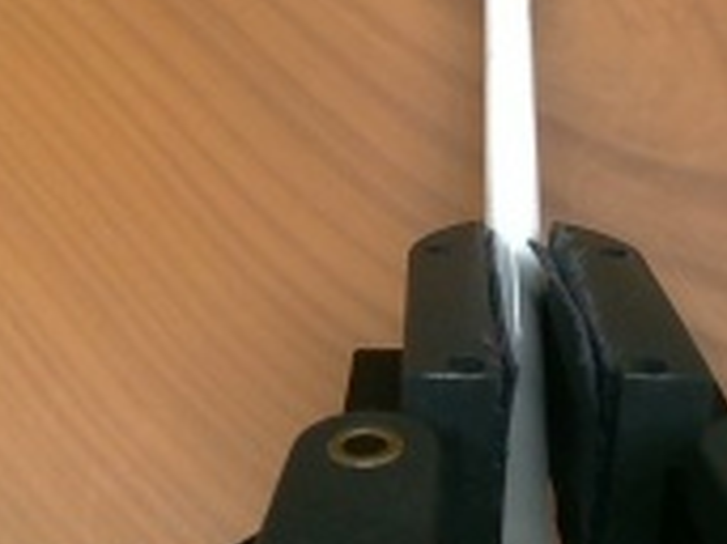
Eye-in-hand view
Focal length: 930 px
Question: Distance of point x=678, y=333 from the lens (cm)? Number only.
Answer: 7.9

Question: 30 cm — is the wood grain seen at x=65, y=36 closer than that to the camera? Yes or no?
Answer: yes

Question: Estimate the distance that separates the chopstick seen at x=508, y=14 and the wood grain seen at x=65, y=36. Measure in cm. Number only.
Answer: 6.6

Question: Camera distance of the chopstick seen at x=508, y=14 (cm)? Number only.
Answer: 11.6

Question: Which of point x=393, y=65 or point x=461, y=295 is the shorter distance from the camera?
Answer: point x=461, y=295

Question: which one is more distant point x=342, y=448 or point x=6, y=448
Answer: point x=6, y=448

